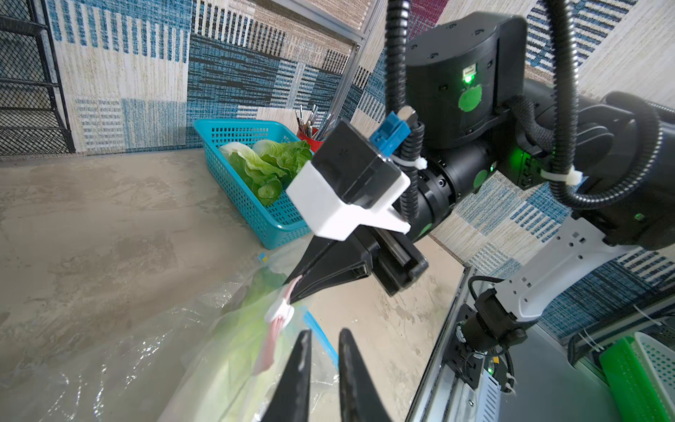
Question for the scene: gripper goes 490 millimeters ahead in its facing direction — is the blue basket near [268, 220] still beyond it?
no
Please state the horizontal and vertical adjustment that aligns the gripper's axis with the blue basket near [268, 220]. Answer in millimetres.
102 to the left; 123 down
